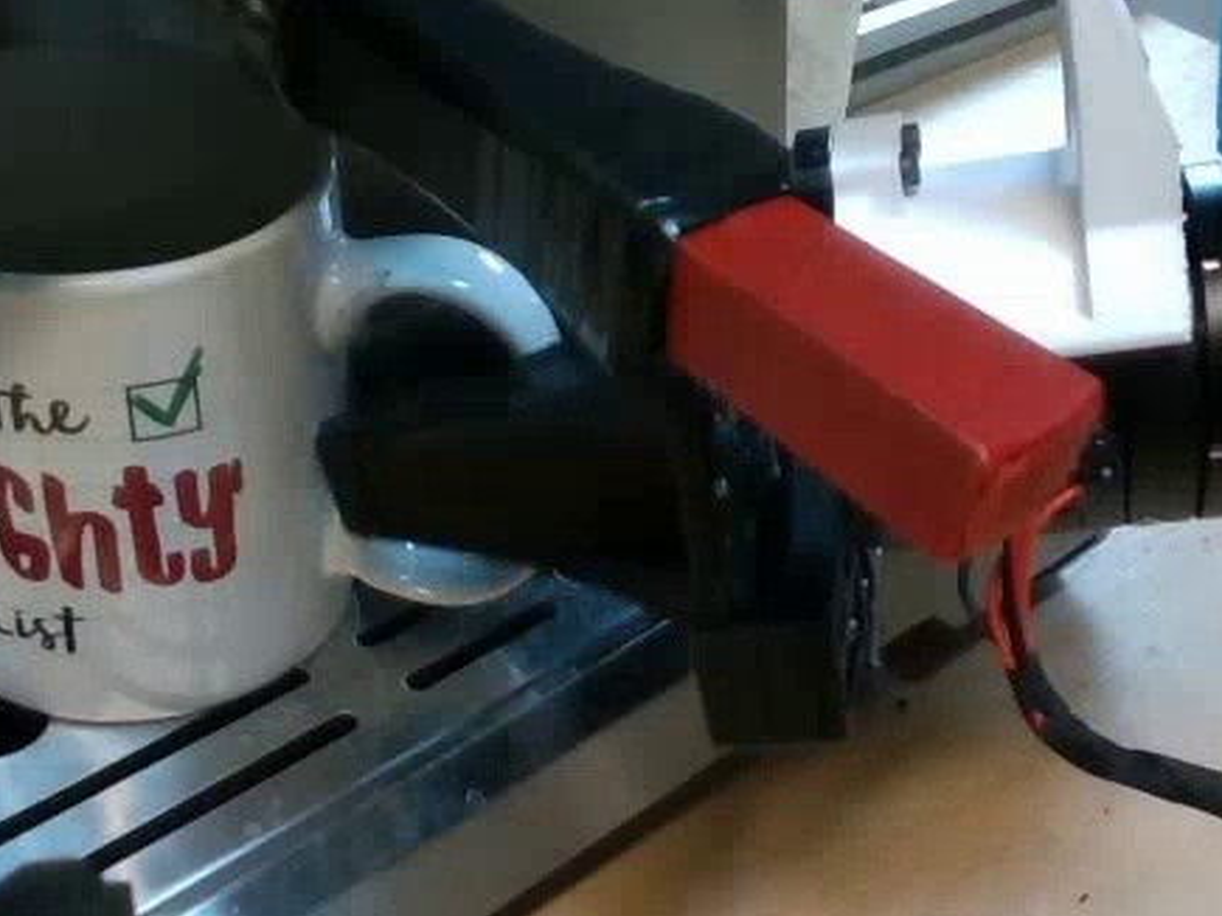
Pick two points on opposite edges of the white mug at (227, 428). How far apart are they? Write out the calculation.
True size: about 11.3 cm
Opposite edges: (118, 47), (295, 662)
Size in the image = sqrt((295 - 118)^2 + (662 - 47)^2) = 640 px
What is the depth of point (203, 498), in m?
0.28
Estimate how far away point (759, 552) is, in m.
0.24
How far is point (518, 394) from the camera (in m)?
0.27
